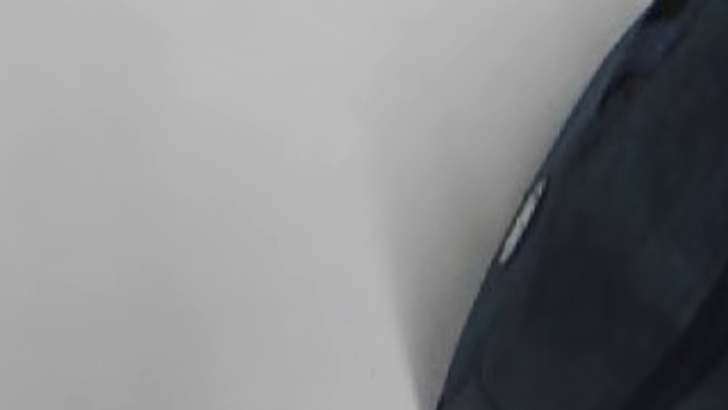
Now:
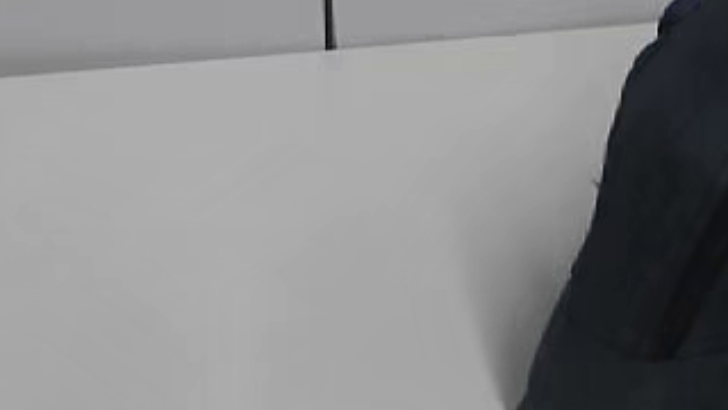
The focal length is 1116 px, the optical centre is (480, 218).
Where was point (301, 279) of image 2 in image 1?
[192, 234]
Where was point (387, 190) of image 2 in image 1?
[292, 105]
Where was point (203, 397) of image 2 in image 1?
[85, 401]
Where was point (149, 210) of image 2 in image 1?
[3, 133]
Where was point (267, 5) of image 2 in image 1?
out of view
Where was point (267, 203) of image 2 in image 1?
[147, 124]
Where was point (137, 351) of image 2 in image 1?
[4, 338]
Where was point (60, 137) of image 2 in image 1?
out of view
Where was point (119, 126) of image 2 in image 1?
out of view
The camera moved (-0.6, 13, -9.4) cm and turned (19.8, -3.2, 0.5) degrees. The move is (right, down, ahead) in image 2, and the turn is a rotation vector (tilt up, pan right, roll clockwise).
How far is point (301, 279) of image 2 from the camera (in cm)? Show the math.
In image 1: (192, 234)
Lens distortion: small
Corrected for the turn = (192, 234) rotated by (-19.8, 3.2, -0.5) degrees = (243, 638)
Disparity in y = 638 − 279 = 359 px
Pixels from centre = 638 − 218 = 420 px
Depth = (focal length × move down − pixels from centre × move ahead) ÷ disparity = (1116 × 13 − 420 × (-9.4)) ÷ 359 = (14508 − (-3948)) ÷ 359 = 18456 ÷ 359 = 51.4 cm
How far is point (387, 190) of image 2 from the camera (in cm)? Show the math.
In image 1: (292, 105)
Lens distortion: small
Corrected for the turn = (292, 105) rotated by (-19.8, 3.2, -0.5) degrees = (353, 498)
Disparity in y = 498 − 190 = 308 px
Pixels from centre = 498 − 218 = 280 px
Depth = (focal length × move down − pixels from centre × move ahead) ÷ disparity = (1116 × 13 − 280 × (-9.4)) ÷ 308 = (14508 − (-2632)) ÷ 308 = 17140 ÷ 308 = 55.6 cm
